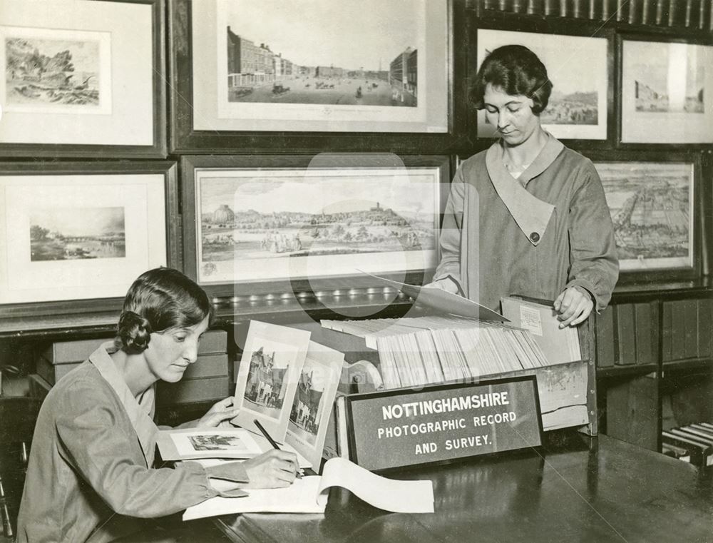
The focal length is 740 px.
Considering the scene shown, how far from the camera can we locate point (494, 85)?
230 cm

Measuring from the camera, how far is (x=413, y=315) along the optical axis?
2.92m

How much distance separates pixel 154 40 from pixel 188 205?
0.61m

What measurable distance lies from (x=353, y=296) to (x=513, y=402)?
1.47 meters

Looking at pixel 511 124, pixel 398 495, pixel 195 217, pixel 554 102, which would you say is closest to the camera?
pixel 398 495

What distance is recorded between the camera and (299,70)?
116 inches

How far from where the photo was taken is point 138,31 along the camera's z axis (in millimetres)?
2654

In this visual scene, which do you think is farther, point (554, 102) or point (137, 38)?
point (554, 102)

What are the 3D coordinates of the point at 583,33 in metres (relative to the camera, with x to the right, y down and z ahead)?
(1.04, -1.09, 3.40)

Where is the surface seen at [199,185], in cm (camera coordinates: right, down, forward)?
(-60, -33, 282)

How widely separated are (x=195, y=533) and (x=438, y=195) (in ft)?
7.05

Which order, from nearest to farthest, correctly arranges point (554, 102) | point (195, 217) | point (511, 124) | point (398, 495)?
point (398, 495), point (511, 124), point (195, 217), point (554, 102)

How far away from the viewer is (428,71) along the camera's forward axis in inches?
124

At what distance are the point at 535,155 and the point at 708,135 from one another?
180 centimetres

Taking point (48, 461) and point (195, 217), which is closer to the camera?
point (48, 461)

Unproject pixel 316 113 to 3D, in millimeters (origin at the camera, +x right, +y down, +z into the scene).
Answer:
(-162, -635, 2986)

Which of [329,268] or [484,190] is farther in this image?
[329,268]

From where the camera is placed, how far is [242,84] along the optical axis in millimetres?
2852

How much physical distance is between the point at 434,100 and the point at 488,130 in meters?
0.29

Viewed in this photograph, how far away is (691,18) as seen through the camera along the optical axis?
12.0 ft

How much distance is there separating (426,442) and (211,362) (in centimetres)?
124

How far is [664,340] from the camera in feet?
10.9

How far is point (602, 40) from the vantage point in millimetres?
3449
